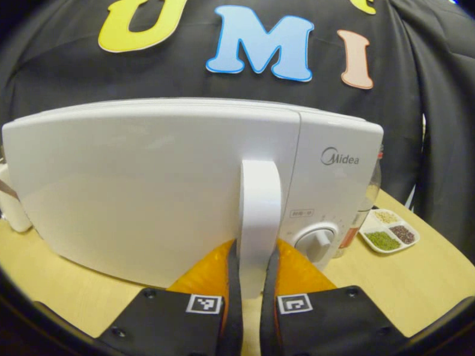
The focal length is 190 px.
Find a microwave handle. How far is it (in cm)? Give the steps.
Location: (260, 212)
Opposite edges: (240, 228), (278, 231)
Span in the image = √((278 − 240)² + (231 − 228)²) = 38 px
True span ≈ 2.2 cm
Depth = focal length × true span / span in the image = 190 × 2.2 / 38 = 11.0 cm
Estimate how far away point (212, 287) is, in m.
0.08
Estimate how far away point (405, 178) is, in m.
0.73
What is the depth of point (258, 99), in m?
0.61
